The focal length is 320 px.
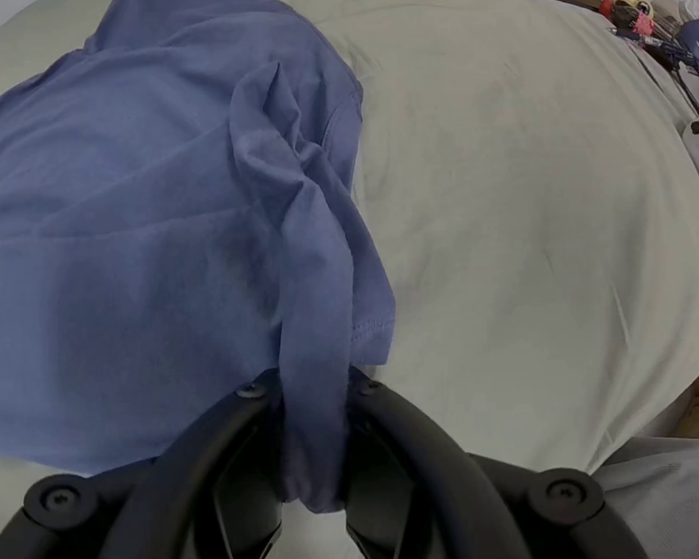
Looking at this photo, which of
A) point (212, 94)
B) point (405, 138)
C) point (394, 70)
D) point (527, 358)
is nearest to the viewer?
point (527, 358)

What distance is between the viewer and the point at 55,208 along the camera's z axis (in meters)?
0.17

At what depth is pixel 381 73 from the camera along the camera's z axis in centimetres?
18.2

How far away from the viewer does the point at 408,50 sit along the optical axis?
0.19m

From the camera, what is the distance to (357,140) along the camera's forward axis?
0.18 meters

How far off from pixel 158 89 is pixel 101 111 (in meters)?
0.06

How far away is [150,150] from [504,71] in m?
0.28

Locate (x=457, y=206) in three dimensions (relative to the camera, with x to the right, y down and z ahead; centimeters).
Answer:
(5.4, -3.5, 15.1)

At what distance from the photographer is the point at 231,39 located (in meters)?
0.21

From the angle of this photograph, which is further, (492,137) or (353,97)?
(353,97)

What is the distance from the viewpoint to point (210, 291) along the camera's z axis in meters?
0.17

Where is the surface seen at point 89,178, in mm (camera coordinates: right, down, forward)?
(-198, -71, 183)

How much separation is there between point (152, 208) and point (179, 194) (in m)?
0.02

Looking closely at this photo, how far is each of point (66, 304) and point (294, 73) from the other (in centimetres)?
23.6

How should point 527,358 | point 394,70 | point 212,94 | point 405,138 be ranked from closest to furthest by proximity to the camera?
point 527,358 → point 405,138 → point 394,70 → point 212,94

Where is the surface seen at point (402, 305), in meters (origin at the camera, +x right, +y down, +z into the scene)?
(0.023, 0.012, 0.142)

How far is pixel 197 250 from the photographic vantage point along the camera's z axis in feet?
0.58

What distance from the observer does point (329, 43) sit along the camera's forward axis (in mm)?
196

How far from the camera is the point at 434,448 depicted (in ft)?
0.27

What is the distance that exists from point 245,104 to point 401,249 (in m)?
0.15

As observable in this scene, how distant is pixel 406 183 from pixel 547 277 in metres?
0.09

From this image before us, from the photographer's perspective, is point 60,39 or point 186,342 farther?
point 60,39

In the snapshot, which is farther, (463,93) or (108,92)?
(108,92)
